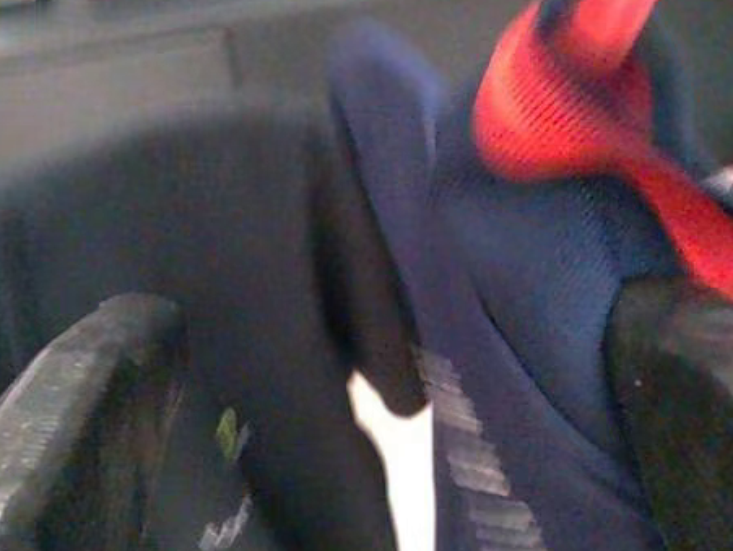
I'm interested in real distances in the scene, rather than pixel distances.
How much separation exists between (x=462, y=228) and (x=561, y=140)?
26 mm

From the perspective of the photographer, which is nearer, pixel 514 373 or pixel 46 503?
pixel 46 503

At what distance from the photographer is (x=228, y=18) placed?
2.280ft

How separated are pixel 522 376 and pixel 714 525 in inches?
1.39

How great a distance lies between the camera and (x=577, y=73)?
0.280 ft

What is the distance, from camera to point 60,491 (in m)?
0.059

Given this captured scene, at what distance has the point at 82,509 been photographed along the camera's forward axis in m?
0.063

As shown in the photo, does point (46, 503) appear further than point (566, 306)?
No

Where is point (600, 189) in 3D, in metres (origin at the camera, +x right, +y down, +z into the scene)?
(0.032, -0.012, 0.090)

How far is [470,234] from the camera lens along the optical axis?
108 mm

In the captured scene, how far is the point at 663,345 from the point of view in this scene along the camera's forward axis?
0.080 meters

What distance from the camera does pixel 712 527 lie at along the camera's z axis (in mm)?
72

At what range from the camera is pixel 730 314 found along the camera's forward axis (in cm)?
7.9

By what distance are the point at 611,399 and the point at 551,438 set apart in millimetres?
12

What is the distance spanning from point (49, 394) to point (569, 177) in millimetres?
70

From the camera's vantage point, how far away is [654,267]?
0.298ft

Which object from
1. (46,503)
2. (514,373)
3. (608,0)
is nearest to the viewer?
(46,503)

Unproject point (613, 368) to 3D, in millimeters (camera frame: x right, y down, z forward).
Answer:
(34, 13, 91)

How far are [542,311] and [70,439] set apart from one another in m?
0.065

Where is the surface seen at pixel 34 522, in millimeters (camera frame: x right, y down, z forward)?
(-29, 21, 56)

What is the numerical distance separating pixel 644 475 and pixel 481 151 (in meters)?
0.050

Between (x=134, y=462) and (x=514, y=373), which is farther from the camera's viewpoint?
(x=514, y=373)

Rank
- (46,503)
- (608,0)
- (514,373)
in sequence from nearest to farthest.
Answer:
(46,503), (608,0), (514,373)
